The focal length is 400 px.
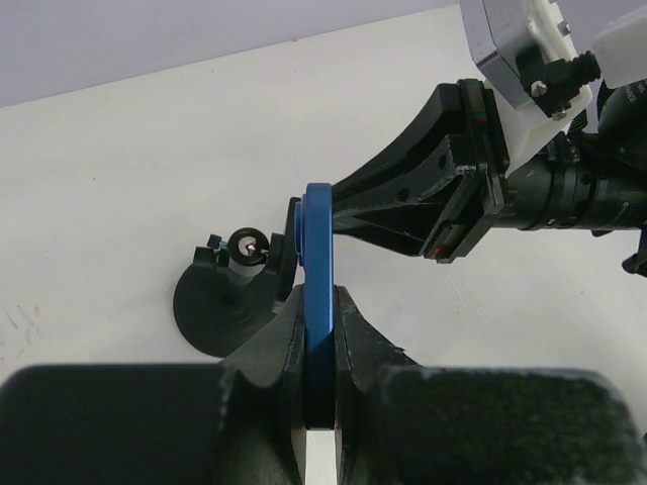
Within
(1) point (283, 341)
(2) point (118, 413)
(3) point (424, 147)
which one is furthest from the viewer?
(3) point (424, 147)

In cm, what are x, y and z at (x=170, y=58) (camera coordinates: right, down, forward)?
(-19.1, -23.3, 48.0)

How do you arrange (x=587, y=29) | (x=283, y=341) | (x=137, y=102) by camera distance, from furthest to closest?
(x=587, y=29) → (x=137, y=102) → (x=283, y=341)

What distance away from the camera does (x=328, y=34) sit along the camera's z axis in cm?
59.2

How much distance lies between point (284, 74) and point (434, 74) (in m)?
0.25

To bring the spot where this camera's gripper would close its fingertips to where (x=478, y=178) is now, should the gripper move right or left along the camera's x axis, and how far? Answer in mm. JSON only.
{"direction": "right", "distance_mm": 75}

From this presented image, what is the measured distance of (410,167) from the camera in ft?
0.77

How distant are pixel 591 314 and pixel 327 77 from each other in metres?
0.50

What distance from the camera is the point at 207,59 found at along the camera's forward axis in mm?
513

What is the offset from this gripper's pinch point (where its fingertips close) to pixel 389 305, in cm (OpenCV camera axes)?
(7.6, 4.9, 31.4)

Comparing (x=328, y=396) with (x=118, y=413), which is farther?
(x=328, y=396)

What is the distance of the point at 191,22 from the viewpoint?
0.45 metres

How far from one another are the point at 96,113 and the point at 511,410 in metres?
0.52

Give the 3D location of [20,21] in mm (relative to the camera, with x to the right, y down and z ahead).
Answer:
(-277, -206, 356)

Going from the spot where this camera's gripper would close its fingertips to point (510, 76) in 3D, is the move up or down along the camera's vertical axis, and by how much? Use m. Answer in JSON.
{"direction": "up", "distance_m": 0.084}

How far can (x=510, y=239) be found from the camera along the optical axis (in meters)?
0.55

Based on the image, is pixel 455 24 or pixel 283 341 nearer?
pixel 283 341

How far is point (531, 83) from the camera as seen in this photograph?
0.15 meters

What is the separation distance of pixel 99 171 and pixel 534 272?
0.56 m

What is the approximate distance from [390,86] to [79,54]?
400mm

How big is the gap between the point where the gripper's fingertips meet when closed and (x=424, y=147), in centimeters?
11.8

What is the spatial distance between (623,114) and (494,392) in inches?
8.69

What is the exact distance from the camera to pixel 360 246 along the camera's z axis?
0.48 metres

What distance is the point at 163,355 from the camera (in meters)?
0.38

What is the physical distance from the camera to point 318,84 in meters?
0.55

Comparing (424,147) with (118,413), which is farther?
(424,147)

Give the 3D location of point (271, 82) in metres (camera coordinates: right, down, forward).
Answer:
(-0.074, -0.224, 0.530)
